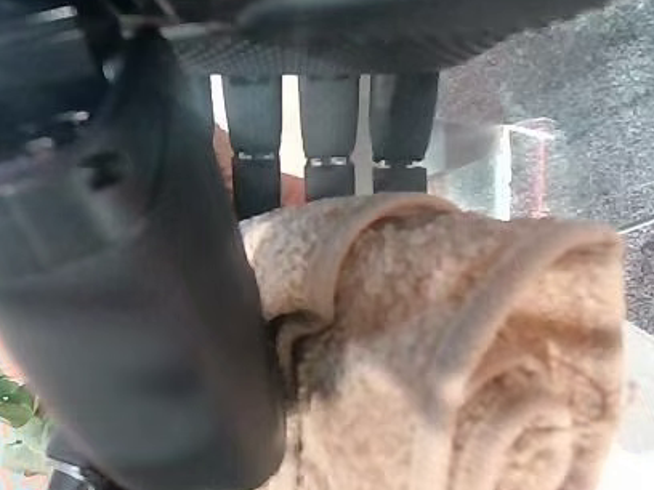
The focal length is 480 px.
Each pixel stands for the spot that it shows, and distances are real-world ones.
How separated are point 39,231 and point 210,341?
31 millimetres

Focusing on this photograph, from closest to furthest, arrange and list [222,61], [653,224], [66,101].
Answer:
[66,101] → [222,61] → [653,224]

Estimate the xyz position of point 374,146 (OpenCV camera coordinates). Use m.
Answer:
(0.012, -0.026, 0.128)

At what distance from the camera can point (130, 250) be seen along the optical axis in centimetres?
5.8

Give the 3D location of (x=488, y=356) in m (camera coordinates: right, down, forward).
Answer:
(0.027, 0.019, 0.087)

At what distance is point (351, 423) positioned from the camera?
9.0cm

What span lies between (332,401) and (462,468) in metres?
0.024

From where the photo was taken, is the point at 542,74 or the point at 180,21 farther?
the point at 542,74

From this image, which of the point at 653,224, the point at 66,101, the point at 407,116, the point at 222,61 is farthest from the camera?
the point at 653,224

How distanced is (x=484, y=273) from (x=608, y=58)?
1.896ft

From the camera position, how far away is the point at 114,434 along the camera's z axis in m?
0.076

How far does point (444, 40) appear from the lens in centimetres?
6.6

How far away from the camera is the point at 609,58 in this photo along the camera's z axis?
0.544m

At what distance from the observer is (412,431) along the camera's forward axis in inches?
3.32

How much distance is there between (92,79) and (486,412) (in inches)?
3.17

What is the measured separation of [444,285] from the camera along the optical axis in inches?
3.40

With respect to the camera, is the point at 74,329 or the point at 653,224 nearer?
the point at 74,329

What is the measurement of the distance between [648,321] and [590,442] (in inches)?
24.42

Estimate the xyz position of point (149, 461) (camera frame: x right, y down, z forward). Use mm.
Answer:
(-29, 36, 80)

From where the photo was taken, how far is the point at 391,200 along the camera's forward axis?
9.5cm

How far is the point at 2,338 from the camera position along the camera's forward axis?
0.207 ft

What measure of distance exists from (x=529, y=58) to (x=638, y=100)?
131mm

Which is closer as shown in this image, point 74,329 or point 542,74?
point 74,329
